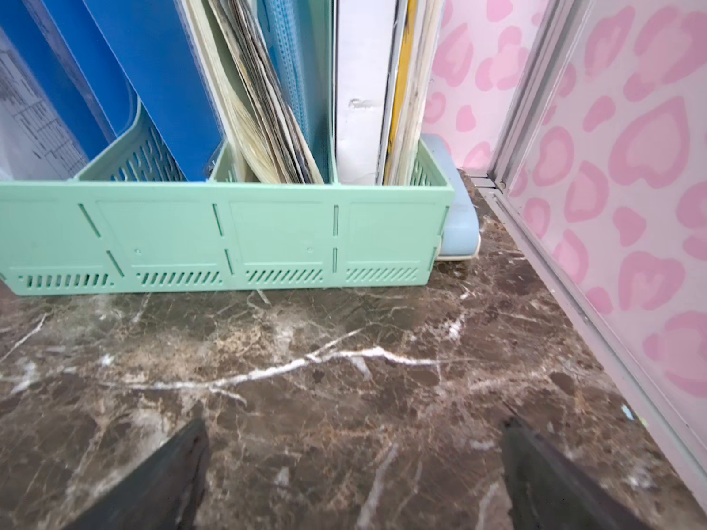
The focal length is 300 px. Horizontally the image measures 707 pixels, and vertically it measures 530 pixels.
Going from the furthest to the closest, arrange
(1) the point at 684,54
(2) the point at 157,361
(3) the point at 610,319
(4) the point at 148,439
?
1. (3) the point at 610,319
2. (1) the point at 684,54
3. (2) the point at 157,361
4. (4) the point at 148,439

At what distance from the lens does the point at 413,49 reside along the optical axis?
0.209 meters

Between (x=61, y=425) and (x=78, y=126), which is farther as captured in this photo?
(x=78, y=126)

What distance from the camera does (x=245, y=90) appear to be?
201 mm

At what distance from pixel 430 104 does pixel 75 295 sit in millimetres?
448

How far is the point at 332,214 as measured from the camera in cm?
21.1

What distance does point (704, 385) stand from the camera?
24.2cm

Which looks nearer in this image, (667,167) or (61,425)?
(61,425)

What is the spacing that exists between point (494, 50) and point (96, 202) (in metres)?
0.460

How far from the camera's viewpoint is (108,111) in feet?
0.741

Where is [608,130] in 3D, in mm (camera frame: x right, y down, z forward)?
(275, -135, 319)

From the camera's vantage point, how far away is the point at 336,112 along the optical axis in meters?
0.244

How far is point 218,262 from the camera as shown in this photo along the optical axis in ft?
0.747

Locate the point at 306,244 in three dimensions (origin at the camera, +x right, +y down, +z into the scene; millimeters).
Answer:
(-36, -14, 226)

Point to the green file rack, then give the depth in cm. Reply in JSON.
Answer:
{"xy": [162, 240], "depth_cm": 21.0}

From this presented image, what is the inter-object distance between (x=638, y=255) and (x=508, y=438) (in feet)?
1.034

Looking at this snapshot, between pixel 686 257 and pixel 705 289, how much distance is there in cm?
2.8

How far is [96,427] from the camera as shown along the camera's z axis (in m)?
0.170
